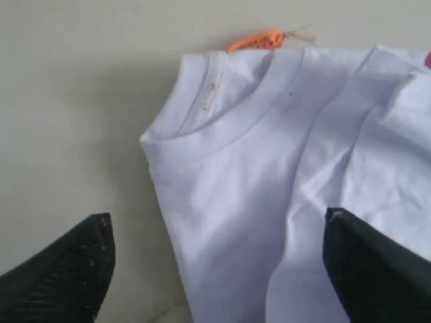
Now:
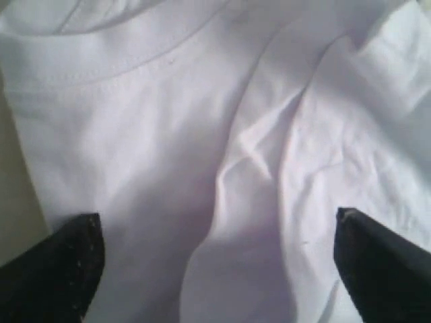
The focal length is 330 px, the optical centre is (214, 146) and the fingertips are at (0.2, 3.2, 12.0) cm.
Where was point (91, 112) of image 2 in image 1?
[197, 179]
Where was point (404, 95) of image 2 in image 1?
out of view
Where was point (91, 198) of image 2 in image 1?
[199, 234]
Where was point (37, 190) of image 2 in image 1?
[167, 229]
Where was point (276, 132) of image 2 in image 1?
[333, 182]
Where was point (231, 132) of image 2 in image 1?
[294, 184]
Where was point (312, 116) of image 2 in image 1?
[362, 167]
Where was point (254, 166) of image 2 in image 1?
[315, 209]
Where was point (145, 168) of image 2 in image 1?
[234, 214]
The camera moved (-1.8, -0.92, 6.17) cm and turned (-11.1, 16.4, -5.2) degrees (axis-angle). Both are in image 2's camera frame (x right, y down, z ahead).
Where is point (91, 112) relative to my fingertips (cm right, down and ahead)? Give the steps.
Same point in image 1: (197, 179)
Lens distortion: small, but there's too little parallax to triangulate reliably
Depth by eye ≈ 11.4 cm
Right of the camera = (x − centre x) × depth / focal length = (91 − 214) × 11.4 / 330 = -4.2 cm
Down from the camera = (y − centre y) × depth / focal length = (112 − 146) × 11.4 / 330 = -1.2 cm
Offset = (right, down, depth) − fingertips = (-4.2, -1.2, 11.4) − (0.2, 3.2, 12.0) = (-4.4, -4.4, -0.6) cm
Between the fingers? no
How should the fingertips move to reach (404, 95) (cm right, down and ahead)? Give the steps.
Same point in image 1: out of view, so can't triangulate
Depth by eye ≈ 19.3 cm
Right of the camera = (x − centre x) × depth / focal length = (404 − 214) × 19.3 / 330 = 11.1 cm
Down from the camera = (y − centre y) × depth / focal length = (95 − 146) × 19.3 / 330 = -3.0 cm
Offset = (right, down, depth) − fingertips = (11.1, -3.0, 19.3) − (0.2, 3.2, 12.0) = (10.9, -6.2, 7.3) cm
Between the fingers? no
